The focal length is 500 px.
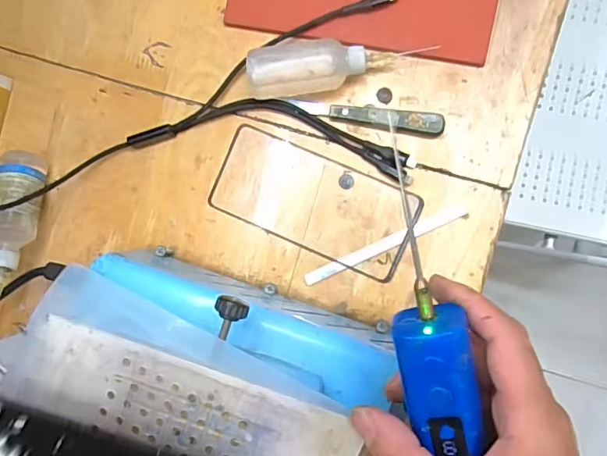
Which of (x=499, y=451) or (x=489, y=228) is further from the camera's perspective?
(x=489, y=228)

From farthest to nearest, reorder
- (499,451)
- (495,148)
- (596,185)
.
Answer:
(596,185) → (495,148) → (499,451)

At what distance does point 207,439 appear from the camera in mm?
263

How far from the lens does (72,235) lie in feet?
1.348

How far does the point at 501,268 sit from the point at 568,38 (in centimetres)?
50.4

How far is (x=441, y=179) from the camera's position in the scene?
1.242ft

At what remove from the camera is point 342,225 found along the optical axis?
38.9 centimetres

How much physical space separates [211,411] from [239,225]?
0.166m

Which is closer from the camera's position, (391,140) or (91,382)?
(91,382)

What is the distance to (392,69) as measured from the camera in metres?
0.382

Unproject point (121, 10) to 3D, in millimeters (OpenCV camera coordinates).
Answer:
(-144, -172, 398)

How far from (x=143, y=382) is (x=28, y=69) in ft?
0.947

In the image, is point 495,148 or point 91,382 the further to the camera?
point 495,148

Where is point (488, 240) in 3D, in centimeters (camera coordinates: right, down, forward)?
(13.8, 0.9, 37.5)

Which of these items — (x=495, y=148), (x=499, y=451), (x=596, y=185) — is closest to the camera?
(x=499, y=451)

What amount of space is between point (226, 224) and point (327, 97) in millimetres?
126

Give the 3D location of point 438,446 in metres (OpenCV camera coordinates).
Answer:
(0.064, 0.104, 0.240)

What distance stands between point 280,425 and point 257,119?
23.1 cm

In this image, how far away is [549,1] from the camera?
364 millimetres

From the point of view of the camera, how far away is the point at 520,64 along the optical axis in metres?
0.369

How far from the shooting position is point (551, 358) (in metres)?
1.065

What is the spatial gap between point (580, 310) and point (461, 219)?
2.654 ft

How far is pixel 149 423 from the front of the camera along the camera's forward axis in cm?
26.6
